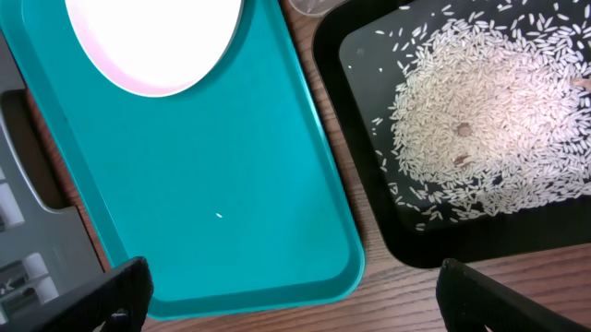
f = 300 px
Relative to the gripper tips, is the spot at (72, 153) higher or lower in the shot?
The spot at (72, 153) is higher in the shot.
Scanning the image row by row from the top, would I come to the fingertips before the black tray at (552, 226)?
No.
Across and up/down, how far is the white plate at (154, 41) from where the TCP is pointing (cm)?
Jog 13.0 cm left and 6.0 cm up.
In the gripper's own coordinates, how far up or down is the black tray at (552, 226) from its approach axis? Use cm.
Shift 4.8 cm down.
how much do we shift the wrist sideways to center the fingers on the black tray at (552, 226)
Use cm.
It comes to 17.2 cm right.
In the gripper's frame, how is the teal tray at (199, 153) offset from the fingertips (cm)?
Go 9.3 cm left, 4.1 cm down and 20.1 cm forward.
